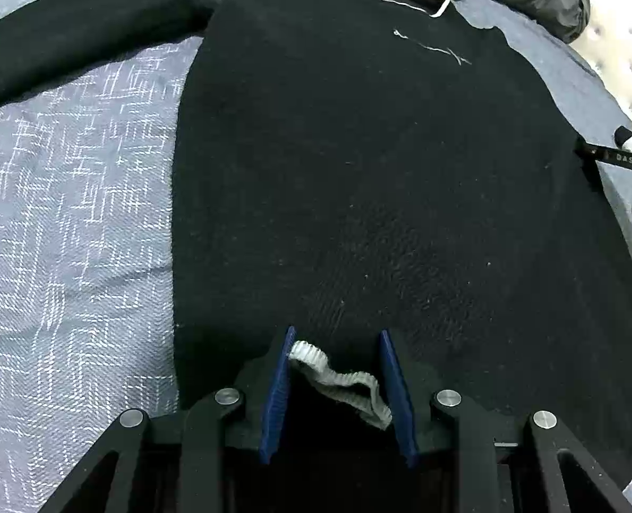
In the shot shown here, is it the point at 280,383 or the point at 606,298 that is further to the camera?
the point at 606,298

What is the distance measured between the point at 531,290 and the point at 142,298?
197 mm

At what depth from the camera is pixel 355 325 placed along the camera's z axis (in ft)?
0.405

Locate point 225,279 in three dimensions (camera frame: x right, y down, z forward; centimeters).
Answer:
(-3.3, 0.8, 11.5)

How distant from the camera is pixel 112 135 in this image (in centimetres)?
12.9

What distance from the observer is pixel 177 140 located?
0.132m

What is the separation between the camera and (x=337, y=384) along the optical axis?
0.111 meters

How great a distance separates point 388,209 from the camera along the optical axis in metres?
0.146

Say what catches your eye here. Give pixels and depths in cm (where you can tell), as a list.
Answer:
- bed (43, 232)
- pale ribbed strip (341, 380): 11.1 cm

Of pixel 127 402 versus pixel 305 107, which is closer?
pixel 127 402

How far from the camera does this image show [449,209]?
0.519 feet

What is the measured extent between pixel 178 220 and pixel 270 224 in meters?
0.037

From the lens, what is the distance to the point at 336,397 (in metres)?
0.113

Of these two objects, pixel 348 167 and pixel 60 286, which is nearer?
pixel 60 286

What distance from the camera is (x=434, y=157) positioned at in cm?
17.2

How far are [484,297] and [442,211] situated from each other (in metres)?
0.049

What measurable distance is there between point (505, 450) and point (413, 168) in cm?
14.0

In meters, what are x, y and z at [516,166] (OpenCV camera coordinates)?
(0.148, -0.066, 0.203)
